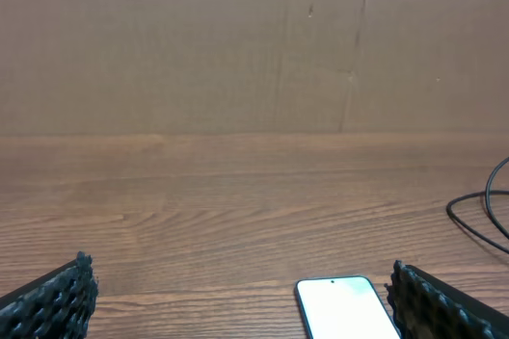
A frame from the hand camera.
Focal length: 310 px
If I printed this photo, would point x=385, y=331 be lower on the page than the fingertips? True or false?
True.
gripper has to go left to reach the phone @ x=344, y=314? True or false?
False
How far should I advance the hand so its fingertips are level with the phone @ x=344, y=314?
0.116 meters or so.
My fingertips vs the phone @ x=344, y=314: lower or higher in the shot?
In the shot, the fingertips appear higher than the phone @ x=344, y=314.
